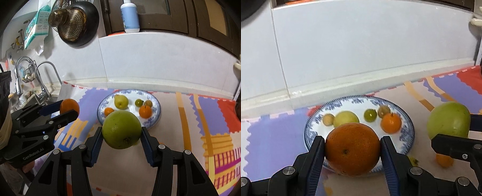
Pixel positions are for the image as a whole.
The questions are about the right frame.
Distance, the blue-and-white plate seen at column 407, row 139 to the green fruit seen at column 448, row 119?
A: 17.0 centimetres B: 24.2 centimetres C: 34.3 centimetres
A

Which is nearer to us in this shot, the blue-and-white plate seen at column 407, row 139 or the green fruit seen at column 448, row 119?
A: the green fruit B: the blue-and-white plate
A

What's the distance to the surface at column 249, row 107 from the camera position?
A: 32.3 centimetres B: 61.4 centimetres
A

